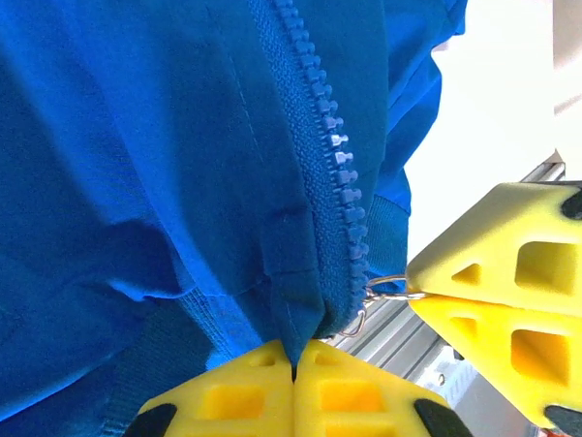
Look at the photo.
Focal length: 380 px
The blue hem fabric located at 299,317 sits 84 mm from the camera.
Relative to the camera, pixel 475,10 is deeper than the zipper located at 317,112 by 253 mm.
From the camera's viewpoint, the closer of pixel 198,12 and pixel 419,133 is pixel 198,12.
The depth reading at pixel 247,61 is 90 mm.
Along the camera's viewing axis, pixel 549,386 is 77 mm out.
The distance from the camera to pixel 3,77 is 94 mm.
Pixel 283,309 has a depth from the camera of 85 mm.
